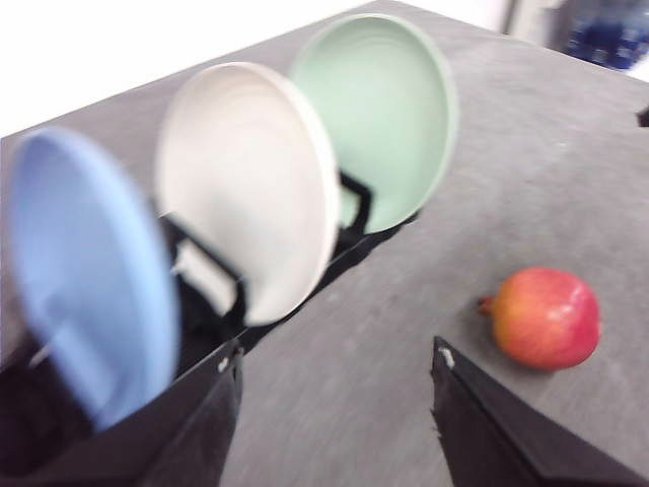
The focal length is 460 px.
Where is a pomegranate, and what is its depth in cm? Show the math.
Location: (544, 311)
Endpoints: (496, 343), (593, 294)
Apparent span = √((593 - 496)² + (343 - 294)²) = 109 px
Physical span ≈ 8.3 cm
Distance = focal length × physical span / apparent span = 460 × 8.3 / 109 = 35.0 cm
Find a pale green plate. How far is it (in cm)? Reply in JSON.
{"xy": [375, 78], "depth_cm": 45.1}
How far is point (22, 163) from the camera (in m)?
0.325
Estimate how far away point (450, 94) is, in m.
0.391
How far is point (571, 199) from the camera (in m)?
0.540
